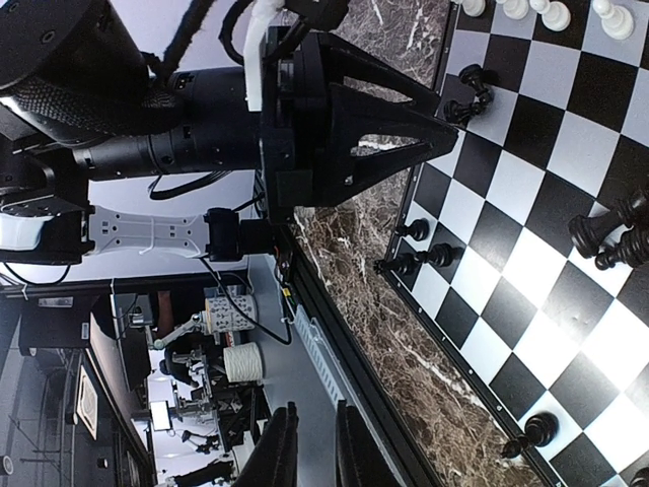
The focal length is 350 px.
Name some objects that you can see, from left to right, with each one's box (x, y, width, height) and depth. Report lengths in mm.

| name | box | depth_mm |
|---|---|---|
| white spool | [206, 295, 52, 38] | 786 |
| white spool | [223, 342, 41, 40] | 805 |
| black chess piece | [373, 244, 83, 31] | 217 |
| black and white chessboard | [387, 0, 262, 487] | 158 |
| black chess piece | [394, 218, 36, 23] | 237 |
| black chess piece | [443, 64, 50, 61] | 194 |
| black chess piece | [501, 412, 58, 47] | 137 |

